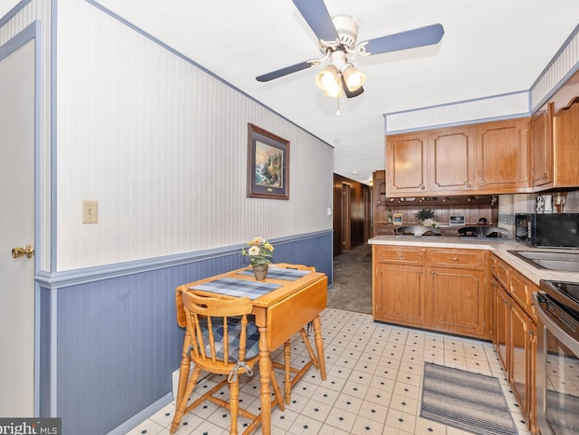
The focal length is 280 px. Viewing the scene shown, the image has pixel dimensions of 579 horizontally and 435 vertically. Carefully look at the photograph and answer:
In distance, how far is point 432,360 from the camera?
2.27 meters

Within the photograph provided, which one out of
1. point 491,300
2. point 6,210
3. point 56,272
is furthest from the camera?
point 491,300

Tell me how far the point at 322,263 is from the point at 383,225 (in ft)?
8.98

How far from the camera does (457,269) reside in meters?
2.59

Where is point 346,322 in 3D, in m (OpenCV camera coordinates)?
(0.63, 1.16, 3.07)

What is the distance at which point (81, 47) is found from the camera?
1372 millimetres

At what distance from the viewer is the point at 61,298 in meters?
1.29

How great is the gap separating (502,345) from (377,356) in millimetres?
893

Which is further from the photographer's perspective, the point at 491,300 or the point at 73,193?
the point at 491,300

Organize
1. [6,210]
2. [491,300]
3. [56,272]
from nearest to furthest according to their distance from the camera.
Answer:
1. [56,272]
2. [6,210]
3. [491,300]

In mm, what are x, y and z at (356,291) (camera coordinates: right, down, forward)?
(1032, 1140, 4306)

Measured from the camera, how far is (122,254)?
5.09 feet

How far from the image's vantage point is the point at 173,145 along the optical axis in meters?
1.85

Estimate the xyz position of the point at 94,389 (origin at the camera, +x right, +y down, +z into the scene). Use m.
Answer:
(-1.00, 0.88, 1.41)

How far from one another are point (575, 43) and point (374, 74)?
1184 millimetres

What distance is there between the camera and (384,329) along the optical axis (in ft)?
9.47

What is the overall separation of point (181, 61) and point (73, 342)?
1.80 meters

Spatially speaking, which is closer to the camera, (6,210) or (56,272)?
(56,272)

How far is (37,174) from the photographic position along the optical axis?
4.39 ft

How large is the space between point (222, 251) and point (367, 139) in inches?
114

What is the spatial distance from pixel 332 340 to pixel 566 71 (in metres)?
2.68

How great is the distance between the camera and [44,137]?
1.31m

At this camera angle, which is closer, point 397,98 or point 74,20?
point 74,20
